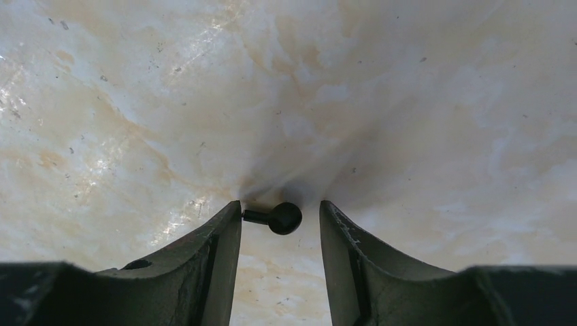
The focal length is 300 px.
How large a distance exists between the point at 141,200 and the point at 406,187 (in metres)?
0.138

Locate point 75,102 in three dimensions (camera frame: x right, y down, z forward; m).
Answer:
(-0.095, -0.028, 0.130)

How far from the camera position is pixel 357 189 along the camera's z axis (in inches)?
5.64

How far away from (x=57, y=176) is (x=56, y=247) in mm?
63

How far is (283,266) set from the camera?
0.586 feet

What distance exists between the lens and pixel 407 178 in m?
0.137

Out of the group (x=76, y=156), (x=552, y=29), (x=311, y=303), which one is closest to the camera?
(x=552, y=29)

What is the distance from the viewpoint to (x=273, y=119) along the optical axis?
0.127 metres

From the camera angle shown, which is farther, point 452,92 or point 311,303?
point 311,303

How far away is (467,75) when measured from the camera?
0.111m

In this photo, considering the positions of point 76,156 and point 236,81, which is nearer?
point 236,81

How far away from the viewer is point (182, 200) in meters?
0.157

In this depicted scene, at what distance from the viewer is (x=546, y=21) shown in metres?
0.099

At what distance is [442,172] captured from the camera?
0.134m

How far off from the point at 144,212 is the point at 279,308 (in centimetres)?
11.1

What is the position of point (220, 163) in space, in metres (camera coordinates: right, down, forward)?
(-0.033, -0.001, 0.142)

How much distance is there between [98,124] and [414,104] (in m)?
0.140

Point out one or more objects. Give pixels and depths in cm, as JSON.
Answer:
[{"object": "loose earbud", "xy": [284, 217], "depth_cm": 14.9}]
